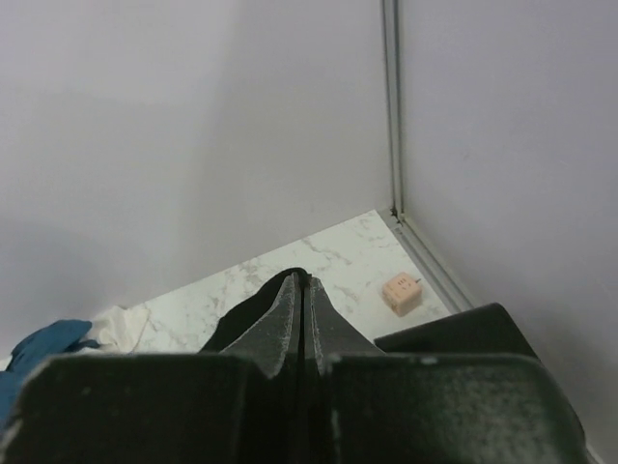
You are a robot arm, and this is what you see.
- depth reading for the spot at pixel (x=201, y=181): 75.1 cm
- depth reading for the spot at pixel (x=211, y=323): 83.7 cm
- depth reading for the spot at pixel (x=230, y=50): 61.0 cm
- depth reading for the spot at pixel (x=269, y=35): 61.4 cm
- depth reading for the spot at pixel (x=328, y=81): 70.1 cm
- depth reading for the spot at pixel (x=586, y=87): 38.0 cm
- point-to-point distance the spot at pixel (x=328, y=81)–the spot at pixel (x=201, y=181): 31.2 cm
